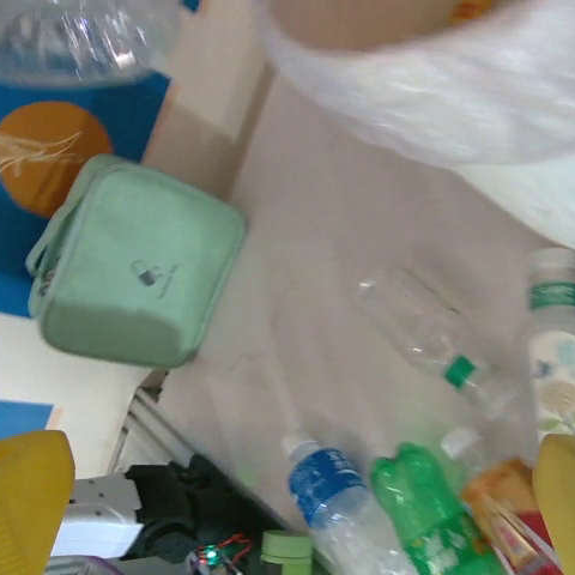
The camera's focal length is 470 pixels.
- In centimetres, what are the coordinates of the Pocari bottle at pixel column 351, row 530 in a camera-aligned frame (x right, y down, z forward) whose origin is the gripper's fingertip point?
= (4.5, 17.2, 30.3)
